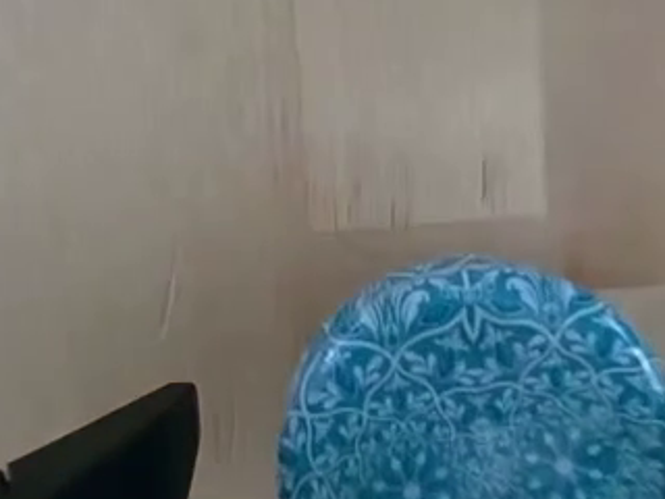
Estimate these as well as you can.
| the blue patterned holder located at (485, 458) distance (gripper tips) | 14 mm. |
